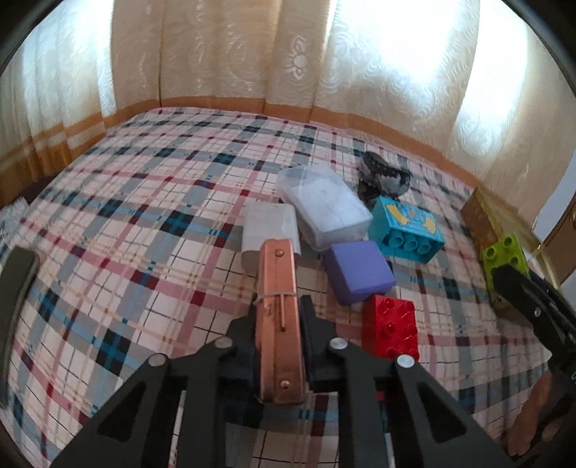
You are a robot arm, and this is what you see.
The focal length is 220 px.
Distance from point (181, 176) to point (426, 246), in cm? ~24 cm
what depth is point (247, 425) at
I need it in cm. ~8 cm
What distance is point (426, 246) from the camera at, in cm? ~16 cm
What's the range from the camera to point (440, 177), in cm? ~32 cm
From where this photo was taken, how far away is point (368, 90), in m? ~0.30 m
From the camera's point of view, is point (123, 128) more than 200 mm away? Yep
